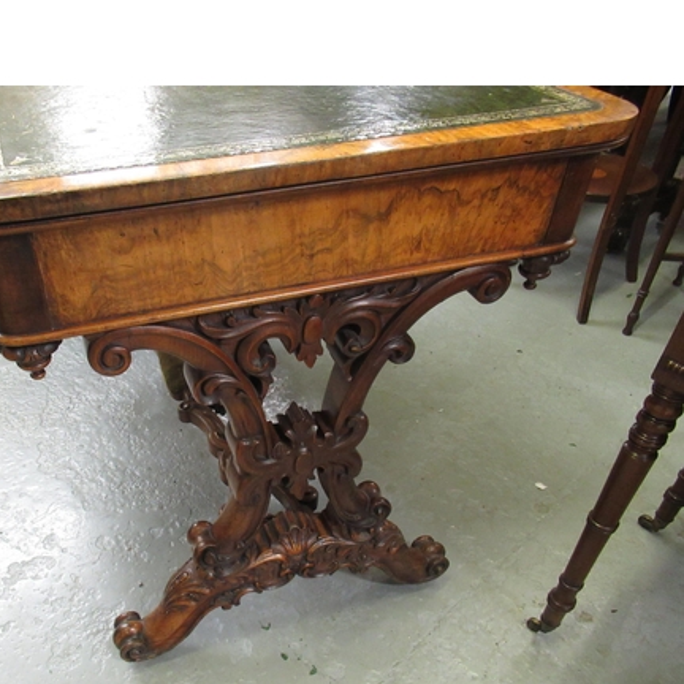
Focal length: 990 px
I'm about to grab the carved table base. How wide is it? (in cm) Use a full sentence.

Side to side, the width of the carved table base is about 54cm.

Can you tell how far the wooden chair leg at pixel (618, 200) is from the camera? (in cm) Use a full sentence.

The picture puts the wooden chair leg at pixel (618, 200) at a depth of 184cm.

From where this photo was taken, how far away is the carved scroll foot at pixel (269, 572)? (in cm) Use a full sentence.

The camera sees the carved scroll foot at pixel (269, 572) at a depth of 129cm.

